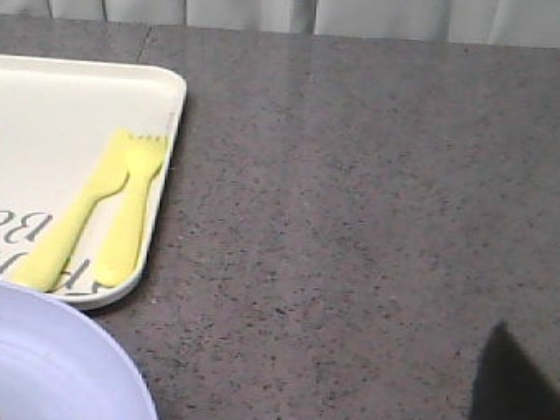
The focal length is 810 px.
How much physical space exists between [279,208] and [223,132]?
0.309 ft

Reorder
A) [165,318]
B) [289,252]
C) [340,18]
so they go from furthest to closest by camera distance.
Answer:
[340,18]
[289,252]
[165,318]

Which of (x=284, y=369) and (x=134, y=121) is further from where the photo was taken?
(x=134, y=121)

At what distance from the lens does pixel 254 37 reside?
2.253 feet

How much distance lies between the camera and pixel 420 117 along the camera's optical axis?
1.945 ft

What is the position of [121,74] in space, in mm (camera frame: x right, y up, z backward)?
(-118, 101, -597)

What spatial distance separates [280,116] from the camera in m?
0.580

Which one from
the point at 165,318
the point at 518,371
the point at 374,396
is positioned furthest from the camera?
the point at 165,318

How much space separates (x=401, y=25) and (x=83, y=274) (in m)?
0.395

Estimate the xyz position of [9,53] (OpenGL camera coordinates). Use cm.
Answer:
(-21.5, 12.4, -62.9)

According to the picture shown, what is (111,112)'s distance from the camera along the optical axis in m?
0.560

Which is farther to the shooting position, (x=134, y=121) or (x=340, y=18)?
(x=340, y=18)

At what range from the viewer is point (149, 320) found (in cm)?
40.4

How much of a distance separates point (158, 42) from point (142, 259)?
11.85 inches

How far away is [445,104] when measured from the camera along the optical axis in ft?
2.008

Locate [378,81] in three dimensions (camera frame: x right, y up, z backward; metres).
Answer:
(0.075, 0.099, -0.637)

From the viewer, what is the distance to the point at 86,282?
417mm

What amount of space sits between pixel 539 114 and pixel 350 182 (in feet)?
0.582

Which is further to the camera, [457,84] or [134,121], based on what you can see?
[457,84]

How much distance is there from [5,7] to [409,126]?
367mm

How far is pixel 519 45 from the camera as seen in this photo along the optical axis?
27.83 inches

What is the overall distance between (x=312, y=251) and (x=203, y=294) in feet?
0.235

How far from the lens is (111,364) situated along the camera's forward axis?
34.2 cm
